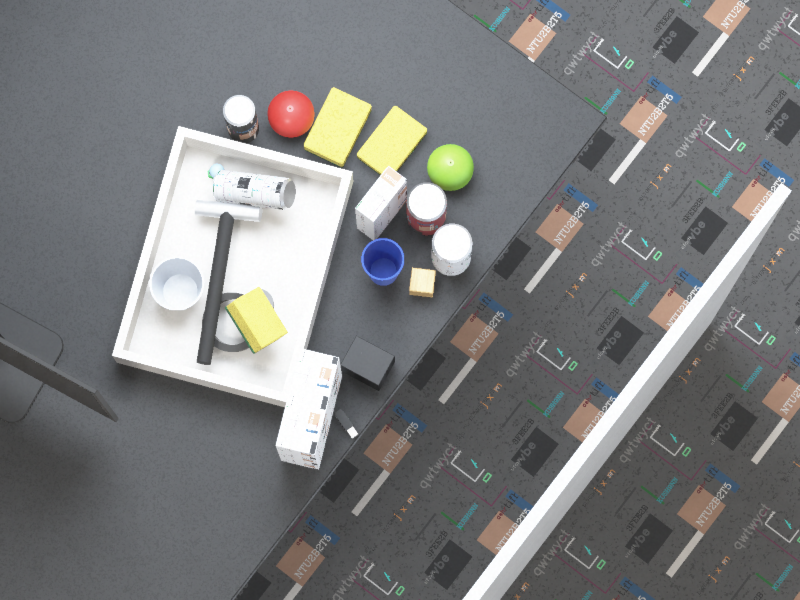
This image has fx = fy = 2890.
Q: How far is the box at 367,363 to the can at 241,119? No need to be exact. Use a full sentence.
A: The segment joining the box at 367,363 and the can at 241,119 has a length of 0.5 meters.
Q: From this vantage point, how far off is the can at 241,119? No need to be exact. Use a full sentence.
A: The depth of the can at 241,119 is 4.7 meters.
